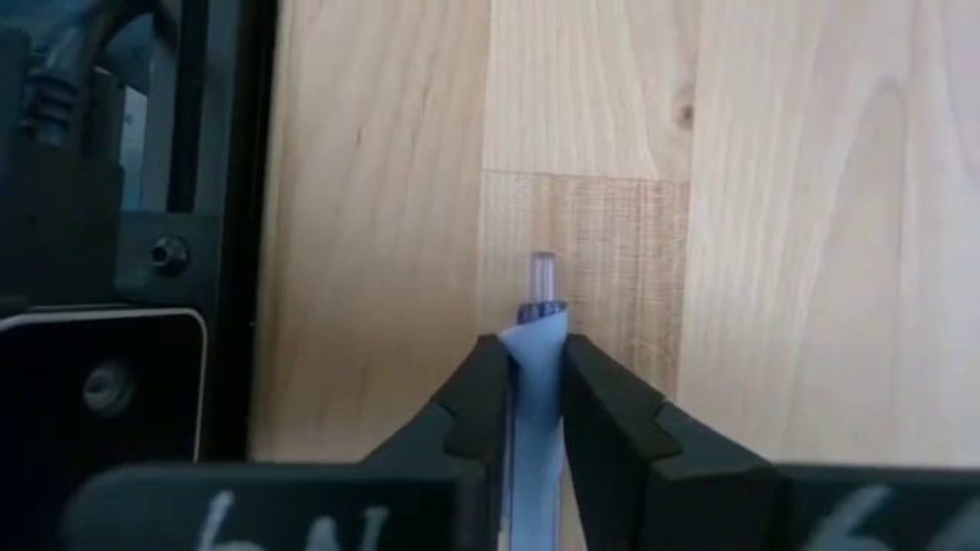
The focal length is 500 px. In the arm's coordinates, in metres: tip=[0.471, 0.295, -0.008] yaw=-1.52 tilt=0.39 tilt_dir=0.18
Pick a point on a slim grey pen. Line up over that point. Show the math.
Slim grey pen: pixel (535, 345)
Going straight down, the gripper lands at: (541, 360)
Gap right in the image: about -0.002 m
Gap up in the image: about 0.004 m
Image right, in the arm's axes = (cos(yaw), sin(yaw)) = (cos(-1.52), sin(-1.52)) = (0.051, -0.999)
Image up, in the arm's axes = (-sin(yaw), cos(yaw)) = (0.999, 0.051)
Move = gap right * image right + gap up * image up = -0.002 * (0.051, -0.999) + 0.004 * (0.999, 0.051) = (0.004, 0.002) m
New position = tip + move = (0.471, 0.295) + (0.004, 0.002) = (0.475, 0.297) m
Distance to move = sqrt(0.004^2 + 0.002^2) = 0.004 m
Lined up to begin with (within 0.02 m)? 0.004 < 0.02, so yes
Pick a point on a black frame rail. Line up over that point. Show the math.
Black frame rail: pixel (215, 182)
Going straight down, the gripper lands at: (541, 360)
Gap right in the image: about -0.067 m
Gap up in the image: about 0.037 m
Image right, in the arm's axes = (cos(yaw), sin(yaw)) = (cos(-1.52), sin(-1.52)) = (0.051, -0.999)
Image up, in the arm's axes = (-sin(yaw), cos(yaw)) = (0.999, 0.051)
Move = gap right * image right + gap up * image up = -0.067 * (0.051, -0.999) + 0.037 * (0.999, 0.051) = (0.034, 0.069) m
New position = tip + move = (0.471, 0.295) + (0.034, 0.069) = (0.505, 0.364) m
Distance to move = sqrt(0.034^2 + 0.069^2) = 0.077 m
Lined up to begin with (within 0.02 m)? 0.077 >= 0.02, so no
